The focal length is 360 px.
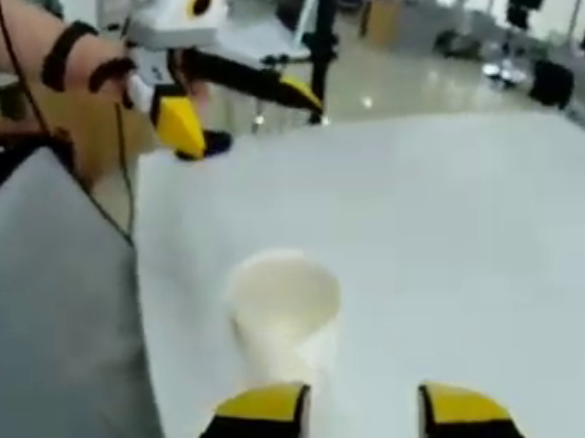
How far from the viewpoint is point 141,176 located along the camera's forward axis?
556 millimetres

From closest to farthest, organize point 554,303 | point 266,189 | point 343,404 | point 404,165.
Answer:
point 343,404
point 554,303
point 266,189
point 404,165

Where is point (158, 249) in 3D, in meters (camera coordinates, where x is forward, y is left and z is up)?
(0.421, 0.163, -0.036)

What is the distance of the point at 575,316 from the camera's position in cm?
32.3

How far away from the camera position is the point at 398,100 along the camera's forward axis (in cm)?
341.6

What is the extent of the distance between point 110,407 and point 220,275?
185 millimetres

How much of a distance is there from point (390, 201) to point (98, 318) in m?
0.399

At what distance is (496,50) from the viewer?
4.653 metres

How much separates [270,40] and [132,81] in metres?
0.474

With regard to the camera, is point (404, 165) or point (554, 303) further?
point (404, 165)

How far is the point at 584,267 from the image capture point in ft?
1.275

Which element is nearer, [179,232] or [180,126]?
[180,126]

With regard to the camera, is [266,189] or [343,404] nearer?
[343,404]

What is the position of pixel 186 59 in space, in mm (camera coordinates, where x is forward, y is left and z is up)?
(310, 105, 147)

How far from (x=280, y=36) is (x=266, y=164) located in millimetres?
287

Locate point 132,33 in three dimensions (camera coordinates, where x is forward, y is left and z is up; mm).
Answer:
(270, 147, 160)

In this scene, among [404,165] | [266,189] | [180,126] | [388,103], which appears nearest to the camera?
[180,126]

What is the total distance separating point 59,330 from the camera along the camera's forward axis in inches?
10.15

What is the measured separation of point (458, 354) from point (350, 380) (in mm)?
109

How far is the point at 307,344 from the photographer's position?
0.672 feet

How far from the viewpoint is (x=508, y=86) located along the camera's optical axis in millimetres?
4271

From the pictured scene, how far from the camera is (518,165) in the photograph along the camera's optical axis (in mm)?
617

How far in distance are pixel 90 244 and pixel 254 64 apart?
0.820ft
